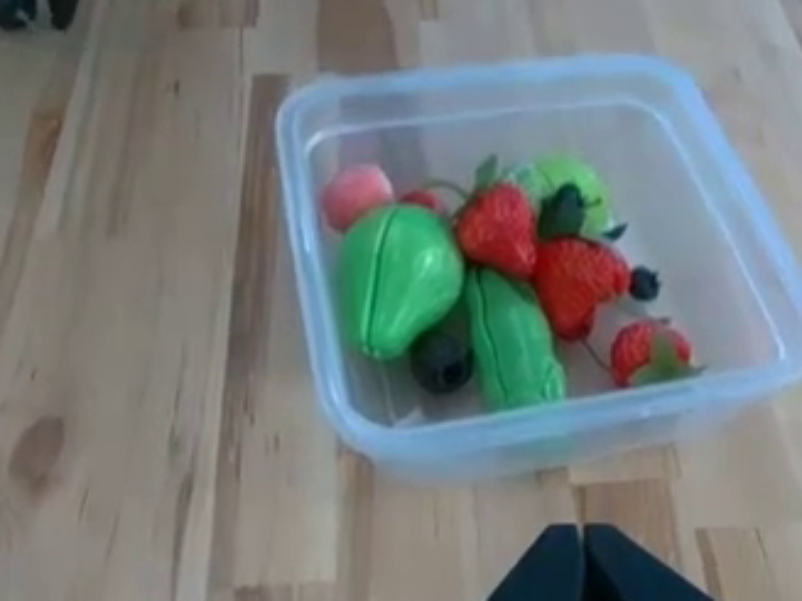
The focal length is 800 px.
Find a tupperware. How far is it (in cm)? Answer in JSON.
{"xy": [609, 109], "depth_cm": 34.6}
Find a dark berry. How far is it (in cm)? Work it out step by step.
Pixel: (440, 354)
Opposite edges: (418, 339), (463, 384)
Apparent span = sqrt((463 - 418)^2 + (384 - 339)^2) = 64 px
Physical span: about 2.5 cm
Depth = focal length * physical span / apparent span = 800 * 2.5 / 64 = 31.2 cm
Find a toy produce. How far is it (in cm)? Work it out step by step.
Pixel: (403, 268)
Opposite edges: (389, 207), (411, 345)
Apparent span = sqrt((411 - 389)^2 + (345 - 207)^2) = 140 px
Physical span: about 5.4 cm
Depth = focal length * physical span / apparent span = 800 * 5.4 / 140 = 30.9 cm
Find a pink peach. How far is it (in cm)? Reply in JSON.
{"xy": [359, 187], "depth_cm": 32.2}
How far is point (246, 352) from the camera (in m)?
0.326
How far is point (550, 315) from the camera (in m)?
0.328
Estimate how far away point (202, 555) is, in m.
0.281
